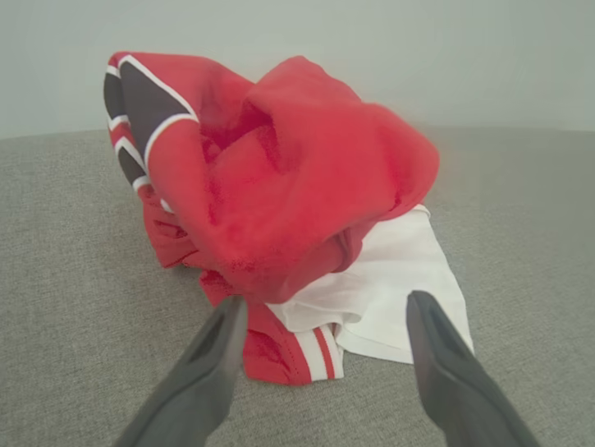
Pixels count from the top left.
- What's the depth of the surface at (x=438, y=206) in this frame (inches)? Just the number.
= 11.1
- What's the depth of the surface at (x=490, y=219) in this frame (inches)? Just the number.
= 10.9
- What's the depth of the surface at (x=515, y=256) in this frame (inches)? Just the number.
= 9.7
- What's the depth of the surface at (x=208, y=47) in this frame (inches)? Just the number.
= 19.4
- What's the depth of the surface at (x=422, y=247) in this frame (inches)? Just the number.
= 9.4
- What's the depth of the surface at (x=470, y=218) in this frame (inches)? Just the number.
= 10.8
